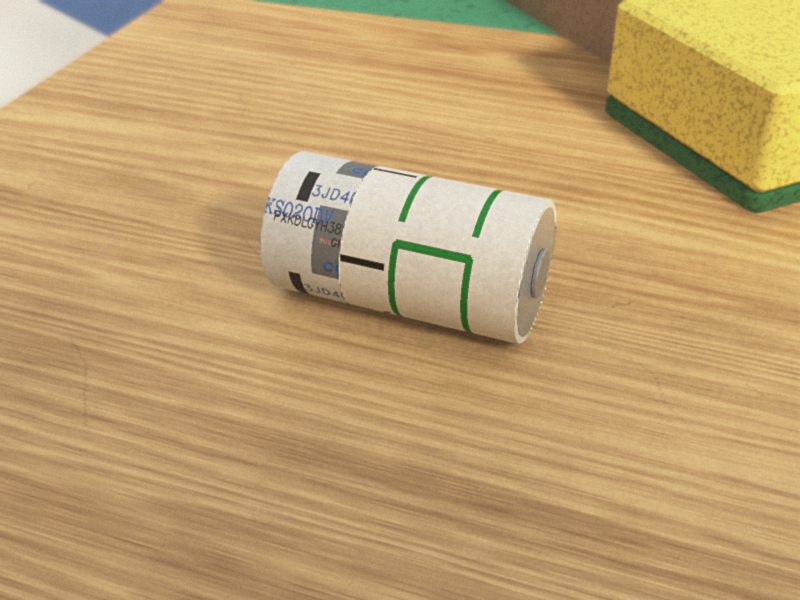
measured distance point 718,79 to point 223,39 (meters): 0.183
measured distance the battery near 409,244 to point 333,343 (meters): 0.031
measured distance point 640,6 to point 403,183 (meters): 0.121
measured distance point 485,235 to point 138,567 (meters): 0.097
closer to viewer point 640,6 vs the battery near 409,244: battery near 409,244
point 718,79 camera range (meters): 0.299
